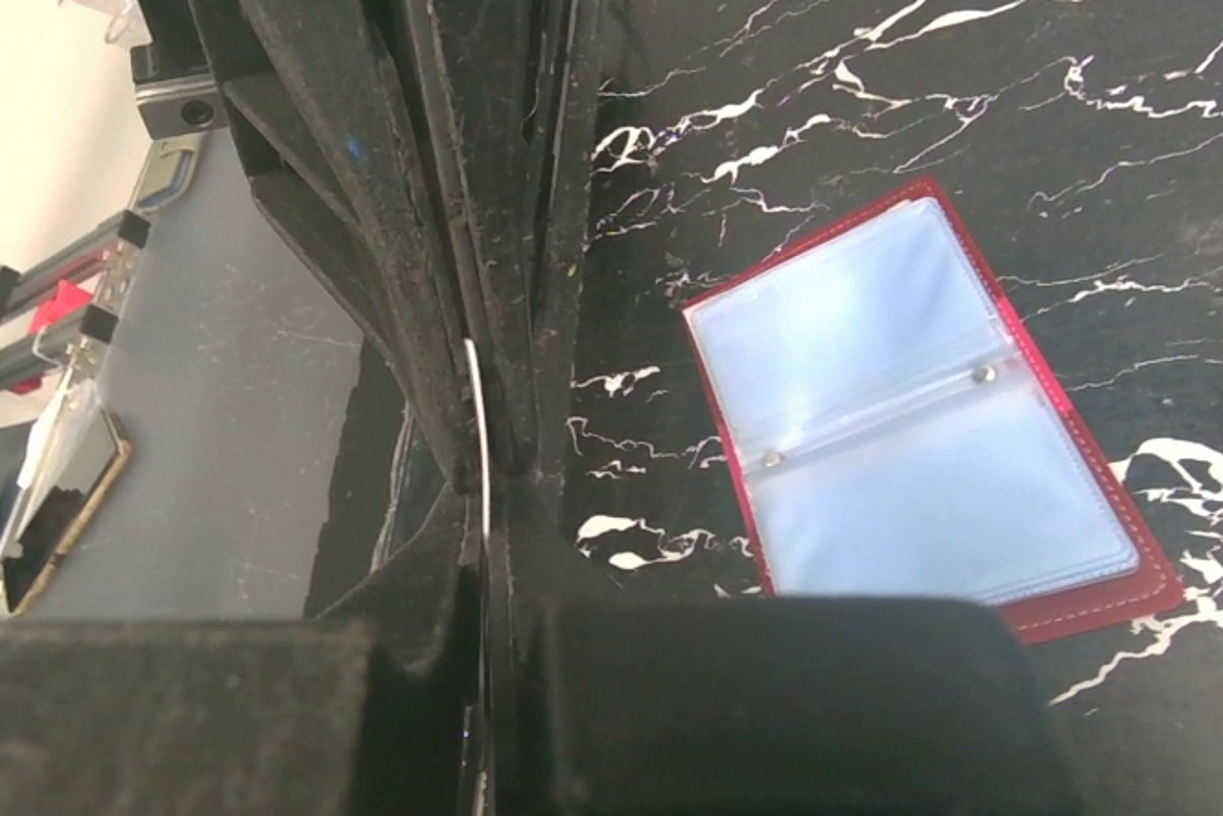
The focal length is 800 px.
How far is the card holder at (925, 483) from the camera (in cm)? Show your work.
Real span ≈ 10.4 cm
Opposite edges: (758, 558), (1055, 380)
Span in pixels = √((1055 - 758)² + (558 - 380)²) = 346 px
Distance from the camera = focal length · real span / span in pixels = 800 · 10.4 / 346 = 24.0 cm
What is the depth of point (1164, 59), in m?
0.26
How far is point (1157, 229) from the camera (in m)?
0.24
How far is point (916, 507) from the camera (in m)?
0.24
